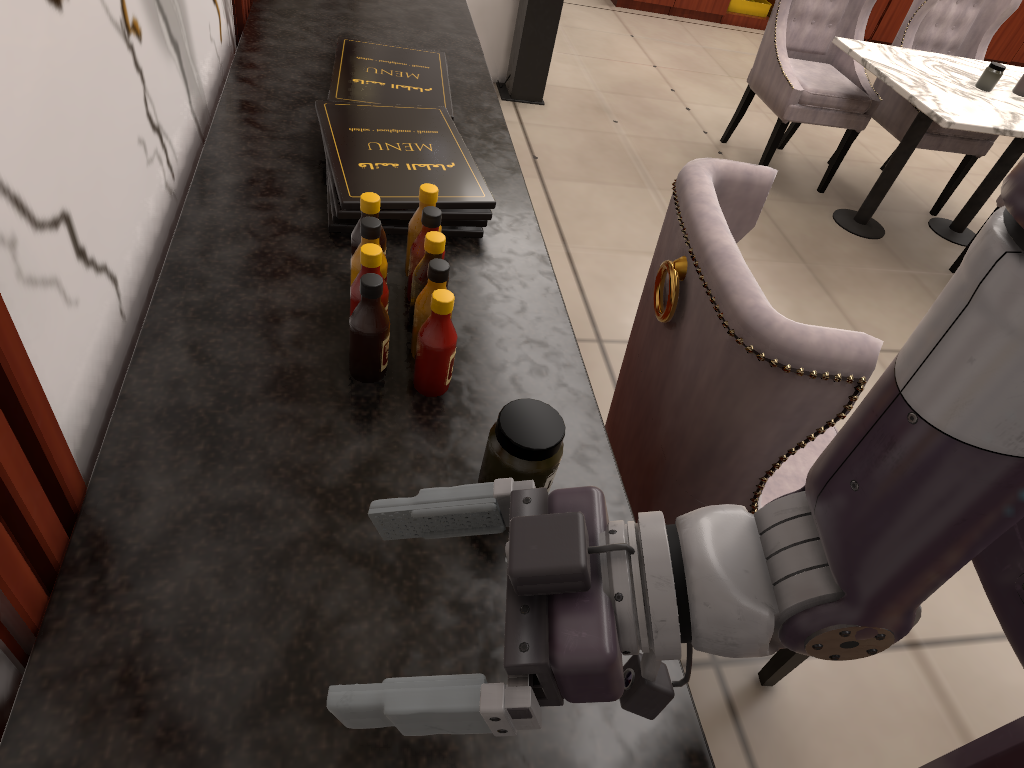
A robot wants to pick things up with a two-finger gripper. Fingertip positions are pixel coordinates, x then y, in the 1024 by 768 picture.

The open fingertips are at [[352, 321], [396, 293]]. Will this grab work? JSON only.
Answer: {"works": true}

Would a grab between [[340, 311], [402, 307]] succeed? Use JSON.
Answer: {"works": true}

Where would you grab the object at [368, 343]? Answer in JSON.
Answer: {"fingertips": [[343, 292], [391, 320]]}

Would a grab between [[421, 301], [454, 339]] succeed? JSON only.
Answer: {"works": true}

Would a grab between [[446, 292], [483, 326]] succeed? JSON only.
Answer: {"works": false, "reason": "misses"}

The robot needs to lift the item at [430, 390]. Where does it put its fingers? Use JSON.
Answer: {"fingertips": [[418, 319], [460, 325]]}

